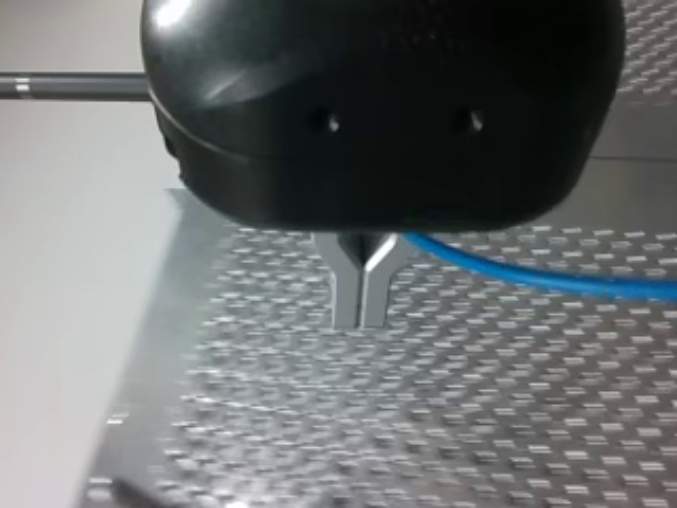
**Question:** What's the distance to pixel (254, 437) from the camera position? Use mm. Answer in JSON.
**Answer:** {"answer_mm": 414}

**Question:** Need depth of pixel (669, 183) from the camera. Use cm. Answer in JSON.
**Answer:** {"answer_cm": 47.0}

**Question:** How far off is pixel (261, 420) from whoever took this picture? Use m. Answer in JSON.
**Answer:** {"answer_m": 0.419}

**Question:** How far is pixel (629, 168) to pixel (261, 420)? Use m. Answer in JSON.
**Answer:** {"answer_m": 0.321}

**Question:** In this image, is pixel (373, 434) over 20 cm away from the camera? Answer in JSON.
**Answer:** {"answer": true}

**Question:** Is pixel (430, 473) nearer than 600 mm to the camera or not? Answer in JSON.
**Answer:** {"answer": true}

